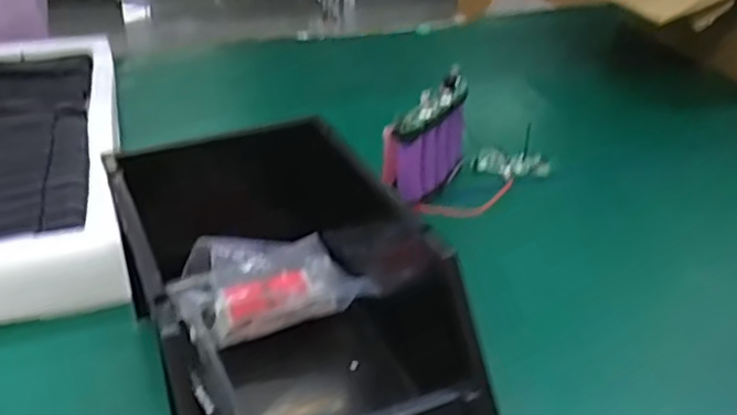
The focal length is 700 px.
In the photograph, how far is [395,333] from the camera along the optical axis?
1.509 feet

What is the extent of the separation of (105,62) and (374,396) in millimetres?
513

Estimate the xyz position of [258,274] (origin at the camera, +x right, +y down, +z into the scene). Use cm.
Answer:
(-6.9, 4.2, 43.9)

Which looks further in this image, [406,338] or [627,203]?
[627,203]

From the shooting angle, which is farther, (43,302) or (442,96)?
(442,96)

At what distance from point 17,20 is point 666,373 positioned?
3.459ft

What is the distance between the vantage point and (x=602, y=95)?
1012 millimetres

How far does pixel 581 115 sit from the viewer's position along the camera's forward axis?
1056mm

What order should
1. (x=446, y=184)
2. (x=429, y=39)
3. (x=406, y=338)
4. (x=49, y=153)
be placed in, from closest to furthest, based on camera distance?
(x=406, y=338) < (x=49, y=153) < (x=446, y=184) < (x=429, y=39)

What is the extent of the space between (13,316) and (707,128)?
2.491 ft

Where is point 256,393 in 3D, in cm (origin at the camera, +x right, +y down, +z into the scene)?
(-7.7, 12.8, 47.9)

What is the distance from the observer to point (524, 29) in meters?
1.187

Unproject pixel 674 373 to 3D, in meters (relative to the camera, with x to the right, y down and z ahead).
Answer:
(0.468, 0.254, 1.067)

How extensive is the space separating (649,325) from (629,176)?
0.240 meters

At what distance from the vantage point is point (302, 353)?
0.490 meters

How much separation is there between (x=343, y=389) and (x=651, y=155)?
650 mm

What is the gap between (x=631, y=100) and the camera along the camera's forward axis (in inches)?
37.85

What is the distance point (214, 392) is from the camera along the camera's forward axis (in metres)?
0.408

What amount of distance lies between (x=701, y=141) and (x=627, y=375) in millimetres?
485

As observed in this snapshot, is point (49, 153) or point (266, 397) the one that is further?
point (49, 153)

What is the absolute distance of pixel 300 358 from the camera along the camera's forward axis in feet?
1.602

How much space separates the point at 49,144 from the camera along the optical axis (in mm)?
604

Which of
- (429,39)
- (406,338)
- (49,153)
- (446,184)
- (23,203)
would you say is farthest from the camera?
(429,39)
